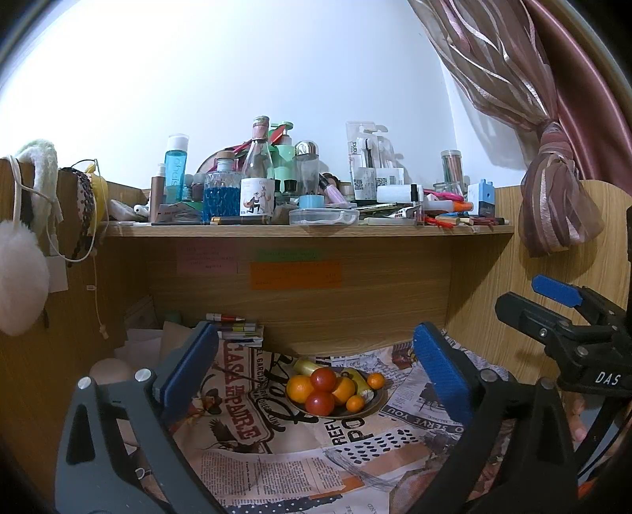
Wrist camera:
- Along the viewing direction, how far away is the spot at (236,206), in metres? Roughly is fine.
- About 0.33 m
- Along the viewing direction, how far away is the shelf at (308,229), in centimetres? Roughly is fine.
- About 31 cm
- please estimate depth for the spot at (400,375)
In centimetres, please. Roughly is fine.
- About 50 cm
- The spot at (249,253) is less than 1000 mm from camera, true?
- Yes
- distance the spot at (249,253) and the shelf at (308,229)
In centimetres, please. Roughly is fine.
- About 25 cm
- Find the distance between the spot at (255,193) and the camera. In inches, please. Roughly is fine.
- About 13 in
